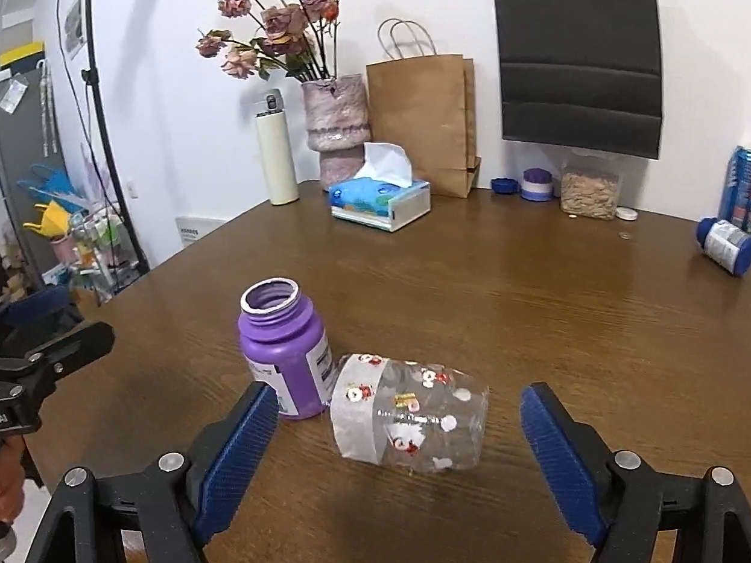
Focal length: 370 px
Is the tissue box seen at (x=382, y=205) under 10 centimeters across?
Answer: yep
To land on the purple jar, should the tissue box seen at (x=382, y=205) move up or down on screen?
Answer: down
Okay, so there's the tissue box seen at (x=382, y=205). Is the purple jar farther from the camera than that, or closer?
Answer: closer
